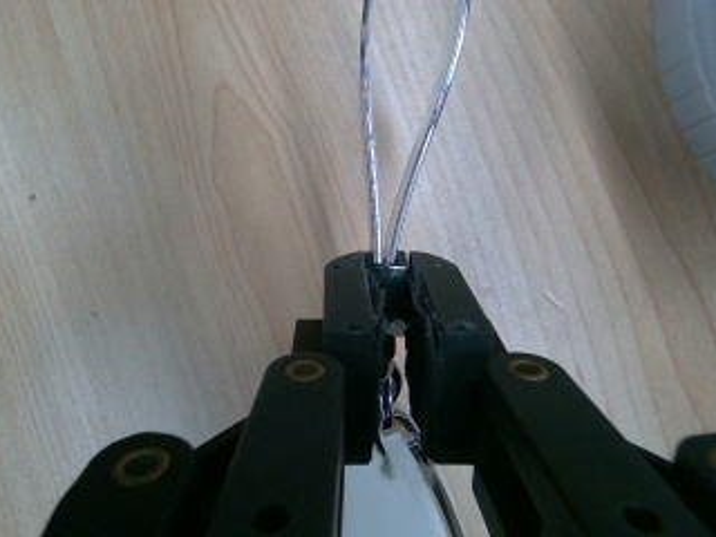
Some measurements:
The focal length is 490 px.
Q: Tell me how far into the scene the table located at (99, 168) sits, measured from the camera. A rough figure will do.
A: 6 inches.
Q: which of the surface at (453, 211) and the surface at (368, 283) does the camera see from farther away
A: The surface at (453, 211).
Q: If I'm looking through this camera, how far away is the surface at (446, 130)? A rough figure will do.
A: 6 inches.
Q: How far is the surface at (5, 484) located from the table located at (99, 168)? A rough figure will do.
A: 4 inches.
Q: Estimate the distance from the camera to the surface at (5, 61). A rough figure will do.
A: 6 inches.
